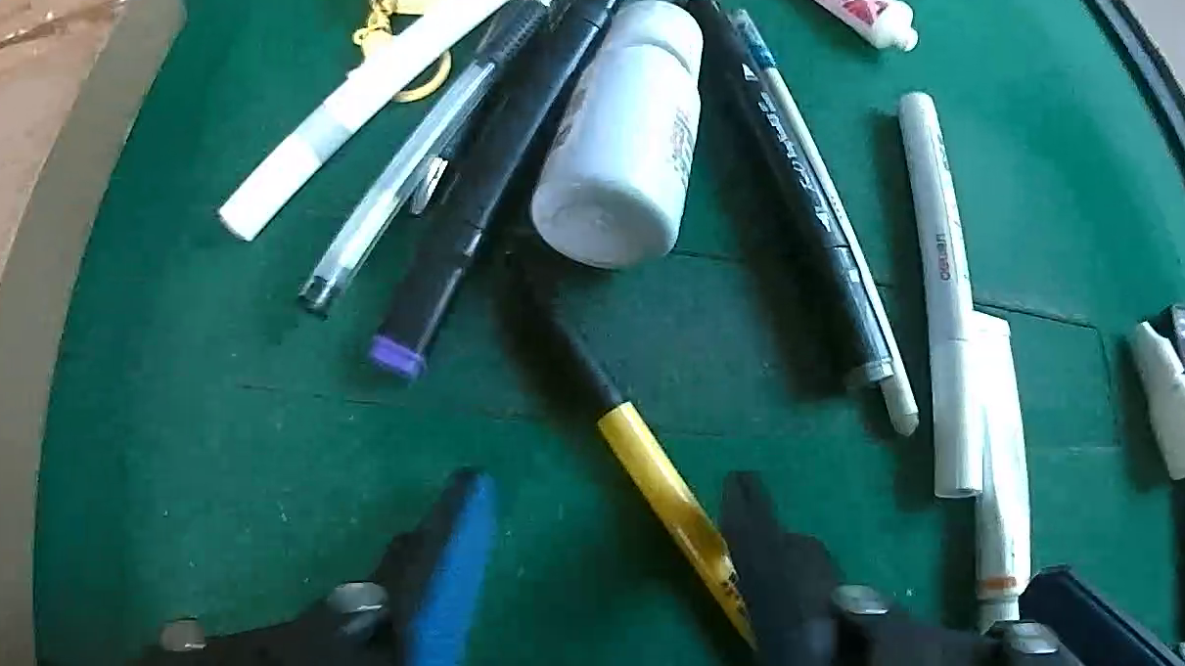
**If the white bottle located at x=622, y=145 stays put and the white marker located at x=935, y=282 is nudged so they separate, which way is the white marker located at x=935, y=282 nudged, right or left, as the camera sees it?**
Right.

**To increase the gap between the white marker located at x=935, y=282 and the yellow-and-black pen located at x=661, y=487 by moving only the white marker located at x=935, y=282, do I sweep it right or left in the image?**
Right.

